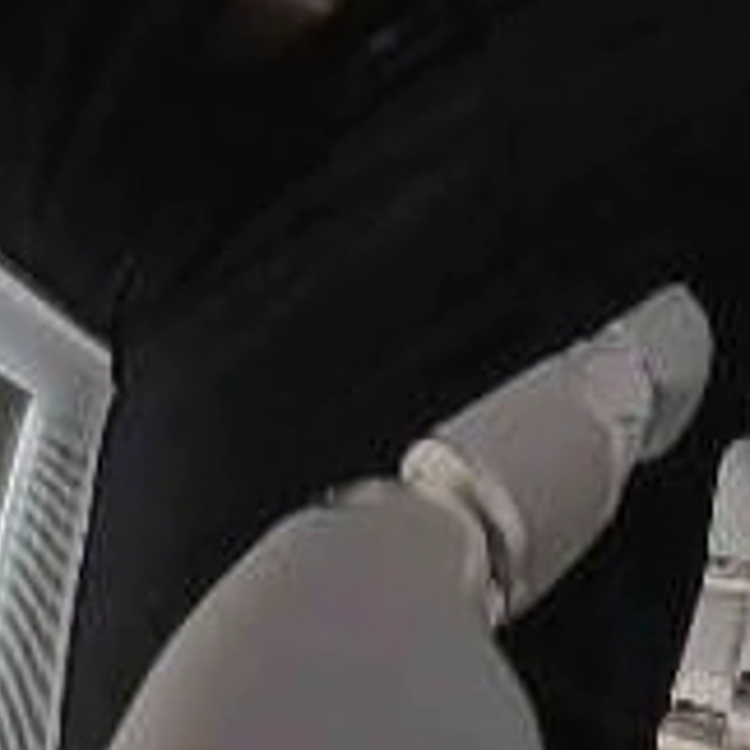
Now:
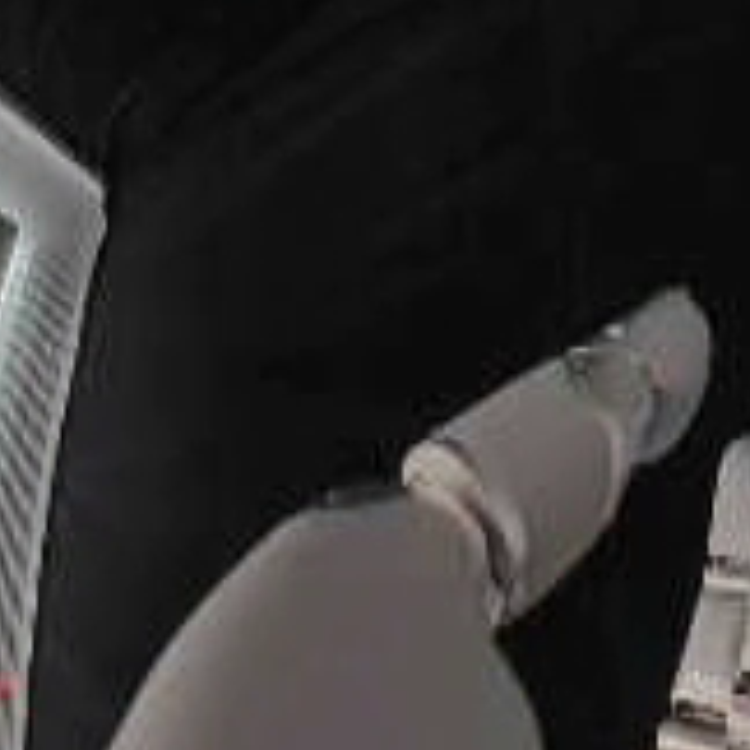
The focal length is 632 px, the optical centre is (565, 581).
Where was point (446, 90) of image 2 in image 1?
[429, 237]
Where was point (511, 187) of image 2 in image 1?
[495, 324]
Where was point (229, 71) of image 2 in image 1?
[224, 235]
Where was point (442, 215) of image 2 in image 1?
[431, 357]
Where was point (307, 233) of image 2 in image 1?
[306, 386]
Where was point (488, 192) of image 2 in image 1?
[473, 331]
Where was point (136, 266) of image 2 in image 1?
[144, 426]
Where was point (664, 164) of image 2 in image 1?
[636, 283]
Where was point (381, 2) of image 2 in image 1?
[363, 159]
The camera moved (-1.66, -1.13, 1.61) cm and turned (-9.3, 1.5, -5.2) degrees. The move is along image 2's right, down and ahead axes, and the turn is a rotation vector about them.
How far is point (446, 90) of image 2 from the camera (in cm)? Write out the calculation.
Same point in image 1: (429, 237)
Lens distortion: too large to triangulate
Depth ≈ 89.8 cm
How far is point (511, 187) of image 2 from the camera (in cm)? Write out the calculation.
Same point in image 1: (495, 324)
Lens distortion: too large to triangulate
Depth ≈ 81.6 cm
